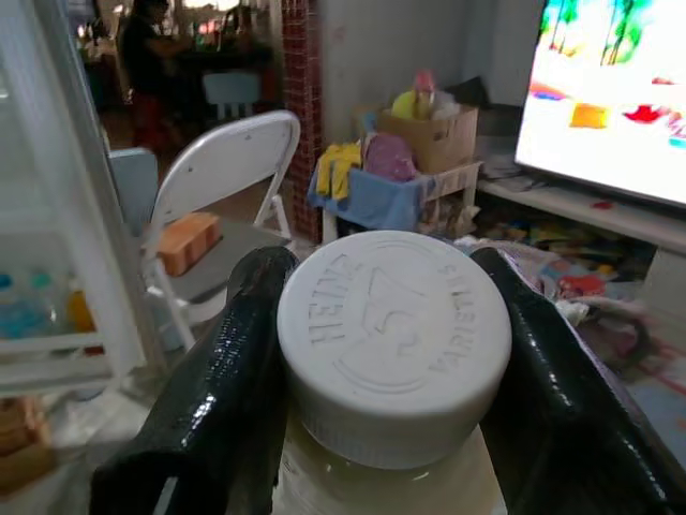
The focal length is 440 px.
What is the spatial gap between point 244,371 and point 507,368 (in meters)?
0.040

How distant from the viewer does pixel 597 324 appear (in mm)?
1207

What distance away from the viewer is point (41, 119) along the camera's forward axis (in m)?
0.606

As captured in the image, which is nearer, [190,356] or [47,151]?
[190,356]

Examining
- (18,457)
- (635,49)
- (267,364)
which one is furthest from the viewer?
(635,49)

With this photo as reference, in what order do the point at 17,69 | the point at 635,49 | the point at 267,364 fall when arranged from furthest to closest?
1. the point at 635,49
2. the point at 17,69
3. the point at 267,364

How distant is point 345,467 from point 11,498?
115.3 cm

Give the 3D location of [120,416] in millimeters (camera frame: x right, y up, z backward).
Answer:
(-547, -408, -1053)

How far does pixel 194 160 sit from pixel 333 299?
72.7 centimetres

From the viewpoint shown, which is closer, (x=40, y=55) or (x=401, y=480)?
(x=401, y=480)

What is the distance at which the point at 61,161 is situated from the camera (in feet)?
2.102

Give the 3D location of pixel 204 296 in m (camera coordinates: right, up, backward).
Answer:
(-0.283, -0.092, -0.880)

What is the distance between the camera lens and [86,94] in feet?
2.161

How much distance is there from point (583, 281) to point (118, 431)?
4.181ft

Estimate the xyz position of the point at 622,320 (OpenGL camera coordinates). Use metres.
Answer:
(0.679, -0.166, -1.029)

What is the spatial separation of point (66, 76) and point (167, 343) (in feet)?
1.847

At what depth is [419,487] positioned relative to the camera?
7.8 centimetres

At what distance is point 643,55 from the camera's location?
1.256 metres

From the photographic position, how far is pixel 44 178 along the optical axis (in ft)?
2.093

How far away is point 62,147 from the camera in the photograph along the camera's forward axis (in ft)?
2.092

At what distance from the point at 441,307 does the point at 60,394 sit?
52.94 inches

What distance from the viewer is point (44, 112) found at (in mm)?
607

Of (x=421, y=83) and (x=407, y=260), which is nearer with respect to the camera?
(x=407, y=260)
